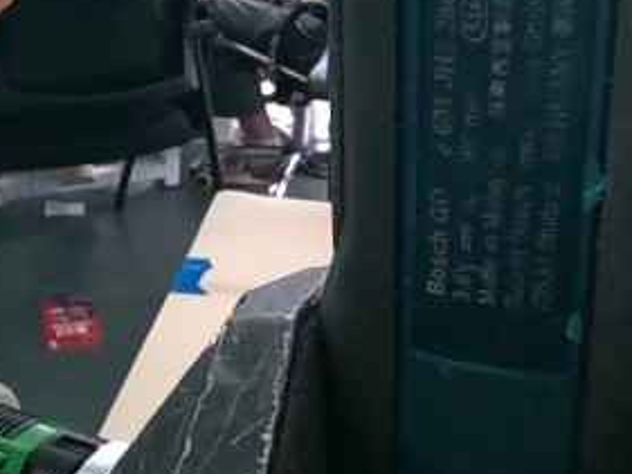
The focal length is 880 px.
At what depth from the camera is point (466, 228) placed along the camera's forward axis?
0.065 meters

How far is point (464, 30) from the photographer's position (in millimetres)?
61

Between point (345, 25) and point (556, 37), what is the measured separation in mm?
16

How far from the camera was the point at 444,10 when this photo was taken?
61mm

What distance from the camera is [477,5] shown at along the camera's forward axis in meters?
0.060

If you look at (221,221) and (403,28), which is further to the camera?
(221,221)

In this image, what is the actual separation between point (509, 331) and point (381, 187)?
15 mm

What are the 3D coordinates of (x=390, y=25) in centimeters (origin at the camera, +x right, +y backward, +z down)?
(0.5, -6.3, -1.5)

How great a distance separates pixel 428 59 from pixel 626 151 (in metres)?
0.015

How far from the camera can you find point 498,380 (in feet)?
0.226

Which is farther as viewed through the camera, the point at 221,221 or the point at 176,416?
the point at 221,221

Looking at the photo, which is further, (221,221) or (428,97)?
(221,221)

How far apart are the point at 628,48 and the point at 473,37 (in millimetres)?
11

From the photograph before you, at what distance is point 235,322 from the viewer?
0.079 meters

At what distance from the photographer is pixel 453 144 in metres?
0.063

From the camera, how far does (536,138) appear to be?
6.1cm

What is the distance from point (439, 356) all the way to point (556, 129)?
0.020 metres

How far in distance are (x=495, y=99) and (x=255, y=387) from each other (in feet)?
0.091

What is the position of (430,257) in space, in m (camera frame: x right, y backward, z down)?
(0.009, -0.067, 0.002)

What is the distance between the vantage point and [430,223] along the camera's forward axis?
2.60 inches

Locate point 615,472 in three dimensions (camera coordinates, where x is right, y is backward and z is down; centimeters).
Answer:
(2.4, -7.0, 1.9)
